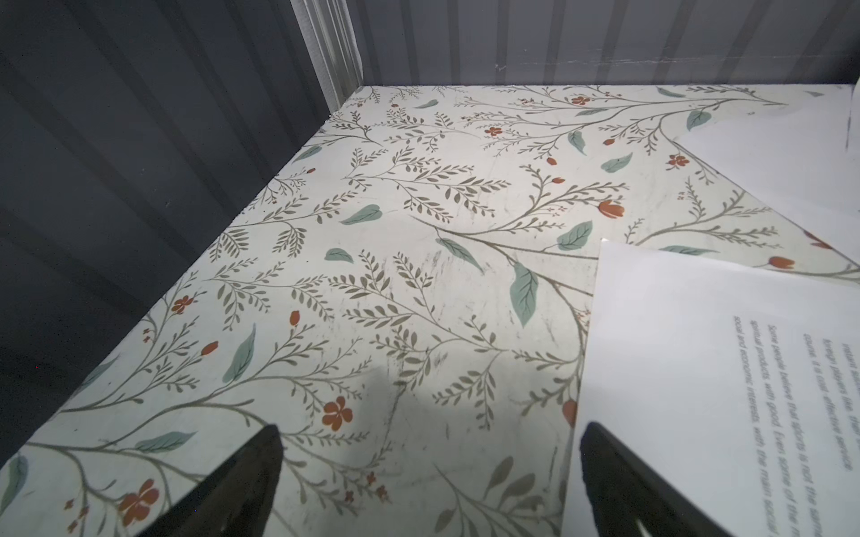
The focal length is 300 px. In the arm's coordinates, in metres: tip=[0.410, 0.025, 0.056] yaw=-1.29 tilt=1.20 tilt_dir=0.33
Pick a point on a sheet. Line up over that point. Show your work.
Sheet: pixel (437, 213)
Where the gripper would land: (441, 470)
Error right in the image ≈ 0.003 m
Error up in the image ≈ 0.151 m
Image right, in the arm's axes = (cos(yaw), sin(yaw)) = (cos(-1.29), sin(-1.29)) = (0.277, -0.961)
Image up, in the arm's axes = (-sin(yaw), cos(yaw)) = (0.961, 0.277)
Move = error right × image right + error up × image up = 0.003 × (0.277, -0.961) + 0.151 × (0.961, 0.277) = (0.146, 0.039) m
Target = tip + move = (0.410, 0.025) + (0.146, 0.039) = (0.556, 0.064) m
Length of the move = √(0.146² + 0.039²) = 0.151 m
Lined up to begin with (within 0.02 m)? 0.151 ≥ 0.02, so no
